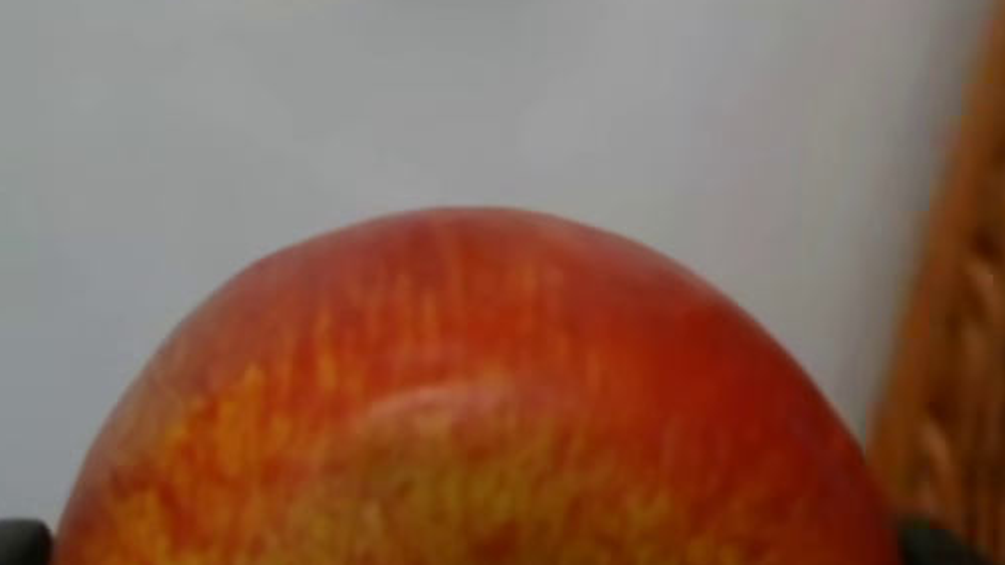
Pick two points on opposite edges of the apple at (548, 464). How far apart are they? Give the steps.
Physical span ~ 6.3 cm
Endpoints: (86, 464), (862, 464)
Span in pixels = 862 - 86 = 776 px
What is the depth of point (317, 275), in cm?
10.0
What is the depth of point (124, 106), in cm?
24.5
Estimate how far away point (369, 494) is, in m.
0.085
